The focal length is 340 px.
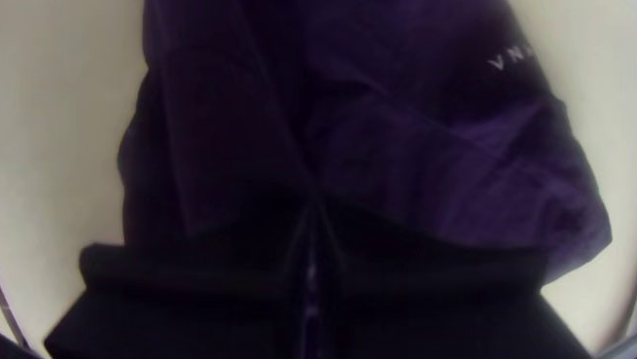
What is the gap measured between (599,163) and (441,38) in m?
0.193

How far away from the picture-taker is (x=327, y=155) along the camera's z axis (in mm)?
169

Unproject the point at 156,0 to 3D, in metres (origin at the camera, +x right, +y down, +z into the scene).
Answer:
(-0.106, -0.110, 0.173)

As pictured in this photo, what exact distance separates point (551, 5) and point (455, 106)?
0.167 meters

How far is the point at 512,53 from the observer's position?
0.178m

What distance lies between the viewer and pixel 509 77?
175mm

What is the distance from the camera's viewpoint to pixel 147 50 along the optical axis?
0.601 feet

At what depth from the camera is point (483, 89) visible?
174 mm

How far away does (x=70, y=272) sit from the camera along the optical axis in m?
0.185

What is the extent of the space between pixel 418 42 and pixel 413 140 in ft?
0.201

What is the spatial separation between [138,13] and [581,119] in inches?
13.87

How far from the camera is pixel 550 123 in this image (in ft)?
0.541

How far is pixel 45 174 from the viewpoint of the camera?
181 millimetres

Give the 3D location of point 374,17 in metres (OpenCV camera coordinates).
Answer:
(0.034, -0.095, 0.178)

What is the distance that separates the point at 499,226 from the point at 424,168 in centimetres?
6.3

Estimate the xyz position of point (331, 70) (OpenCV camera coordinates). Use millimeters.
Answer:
(7, -58, 173)

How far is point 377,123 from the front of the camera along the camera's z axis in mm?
172
